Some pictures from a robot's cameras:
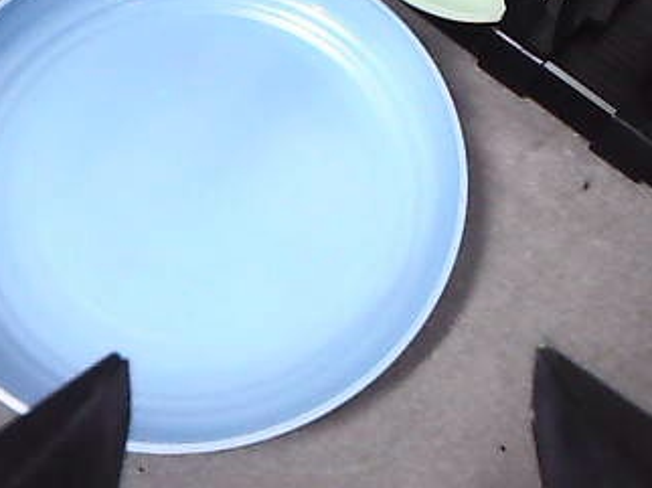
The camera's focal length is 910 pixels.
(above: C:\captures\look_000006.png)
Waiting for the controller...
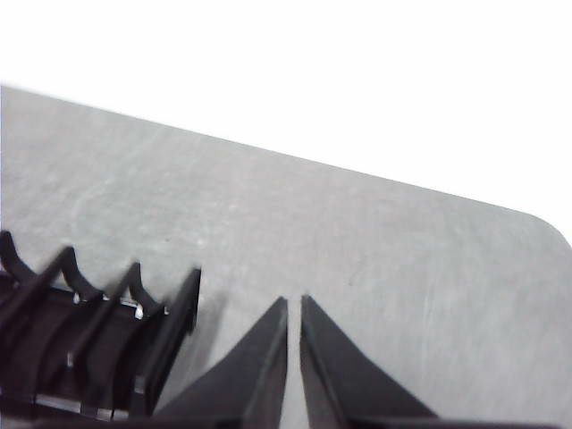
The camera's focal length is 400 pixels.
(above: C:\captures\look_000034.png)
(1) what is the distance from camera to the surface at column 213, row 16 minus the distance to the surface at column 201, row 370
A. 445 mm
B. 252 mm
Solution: B. 252 mm
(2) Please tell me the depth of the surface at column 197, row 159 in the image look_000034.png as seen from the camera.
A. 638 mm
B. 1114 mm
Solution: A. 638 mm
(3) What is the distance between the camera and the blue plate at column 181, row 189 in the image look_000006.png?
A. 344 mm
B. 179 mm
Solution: A. 344 mm
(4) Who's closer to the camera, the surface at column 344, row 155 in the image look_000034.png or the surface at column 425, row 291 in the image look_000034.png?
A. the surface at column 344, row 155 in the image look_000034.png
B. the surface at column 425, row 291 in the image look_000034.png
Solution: B. the surface at column 425, row 291 in the image look_000034.png
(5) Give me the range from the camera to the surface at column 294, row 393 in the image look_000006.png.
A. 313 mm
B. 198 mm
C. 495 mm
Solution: A. 313 mm
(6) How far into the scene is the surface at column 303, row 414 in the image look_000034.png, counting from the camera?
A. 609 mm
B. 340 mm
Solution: B. 340 mm
